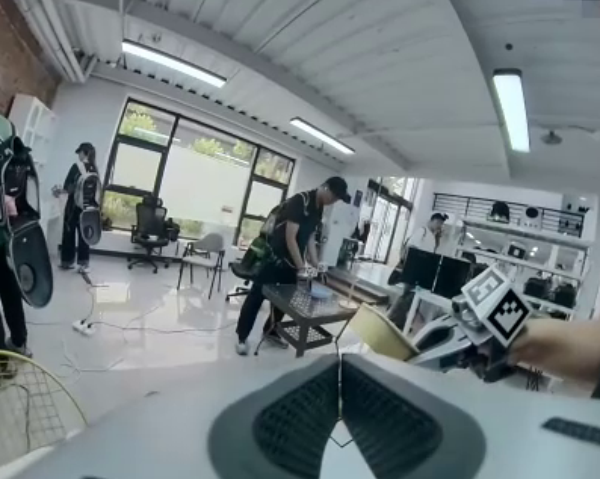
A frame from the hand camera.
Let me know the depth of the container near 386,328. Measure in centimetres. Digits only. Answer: 27.8
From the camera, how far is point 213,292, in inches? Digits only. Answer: 120.8
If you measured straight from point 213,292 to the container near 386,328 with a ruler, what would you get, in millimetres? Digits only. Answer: 3135
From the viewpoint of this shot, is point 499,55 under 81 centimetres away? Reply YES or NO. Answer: NO
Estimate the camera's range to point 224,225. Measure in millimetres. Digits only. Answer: 3989
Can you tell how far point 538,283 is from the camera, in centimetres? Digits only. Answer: 195.9
